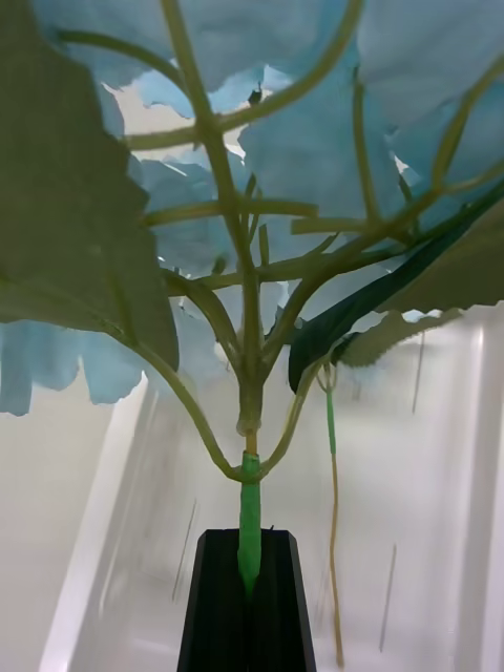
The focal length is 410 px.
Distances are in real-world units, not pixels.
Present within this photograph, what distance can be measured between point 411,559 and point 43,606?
28.4 cm

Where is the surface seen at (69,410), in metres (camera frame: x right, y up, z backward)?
(-0.150, -0.062, -0.343)

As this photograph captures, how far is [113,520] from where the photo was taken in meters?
0.318

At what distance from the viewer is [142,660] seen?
30.0 centimetres

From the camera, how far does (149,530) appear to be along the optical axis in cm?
32.1

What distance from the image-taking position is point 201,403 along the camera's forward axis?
1.124 ft

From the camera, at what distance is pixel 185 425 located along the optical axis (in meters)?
0.339

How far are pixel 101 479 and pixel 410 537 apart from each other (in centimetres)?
24.7

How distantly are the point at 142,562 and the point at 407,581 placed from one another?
0.674 feet

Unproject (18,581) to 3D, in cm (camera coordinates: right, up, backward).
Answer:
(-17.8, -18.9, -31.3)

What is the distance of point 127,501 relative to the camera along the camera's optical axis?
0.324m

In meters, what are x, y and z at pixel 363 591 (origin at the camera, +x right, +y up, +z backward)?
(0.087, -0.196, -0.312)

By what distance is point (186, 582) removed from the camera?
313 millimetres

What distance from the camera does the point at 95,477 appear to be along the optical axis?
0.324 metres

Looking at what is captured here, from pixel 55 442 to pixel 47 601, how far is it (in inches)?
4.64

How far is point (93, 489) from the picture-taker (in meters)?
0.320

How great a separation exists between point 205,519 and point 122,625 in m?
0.096

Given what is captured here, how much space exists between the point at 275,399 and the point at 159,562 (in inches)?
6.11
